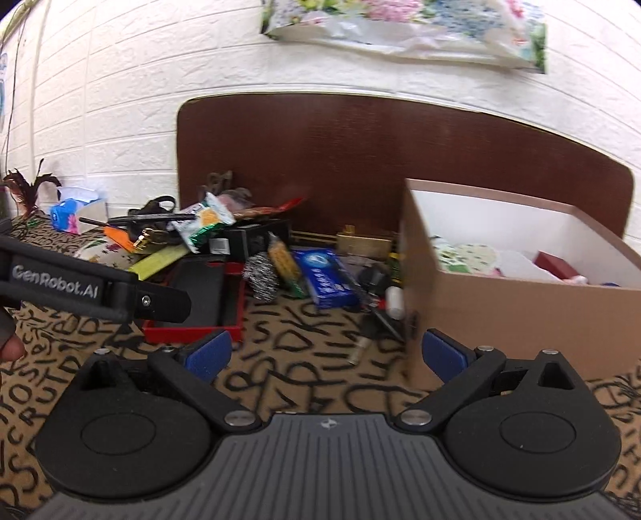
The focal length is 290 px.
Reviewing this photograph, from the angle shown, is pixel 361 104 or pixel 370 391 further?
pixel 361 104

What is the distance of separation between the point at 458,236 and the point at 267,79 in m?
0.39

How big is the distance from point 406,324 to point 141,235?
1.028 feet

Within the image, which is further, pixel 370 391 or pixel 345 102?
pixel 345 102

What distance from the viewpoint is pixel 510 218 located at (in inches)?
15.64

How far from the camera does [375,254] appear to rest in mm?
447

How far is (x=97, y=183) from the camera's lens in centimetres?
53.2

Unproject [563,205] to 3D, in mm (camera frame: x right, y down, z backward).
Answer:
(379, -86, -367)

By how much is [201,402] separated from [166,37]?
0.63m

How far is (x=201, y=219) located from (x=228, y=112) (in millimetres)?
202

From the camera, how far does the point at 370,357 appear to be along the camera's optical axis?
26.5cm

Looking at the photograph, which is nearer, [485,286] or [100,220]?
[485,286]

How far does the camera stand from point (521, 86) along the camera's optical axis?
0.35 meters

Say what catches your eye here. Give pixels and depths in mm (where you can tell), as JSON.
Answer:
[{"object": "dark brown board", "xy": [361, 152], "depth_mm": 421}, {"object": "blue packet", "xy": [325, 276], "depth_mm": 356}, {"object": "tissue box", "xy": [68, 212]}, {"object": "brown cardboard box", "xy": [501, 312], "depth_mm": 180}, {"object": "steel scourer", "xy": [261, 276], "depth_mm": 325}, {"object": "red-rimmed black tray", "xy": [200, 296], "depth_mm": 309}]

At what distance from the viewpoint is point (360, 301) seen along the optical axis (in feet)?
1.05

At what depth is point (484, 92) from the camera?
0.37 metres

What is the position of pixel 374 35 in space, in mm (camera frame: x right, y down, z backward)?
(68, -332, -349)

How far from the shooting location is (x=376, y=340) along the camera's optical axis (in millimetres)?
287
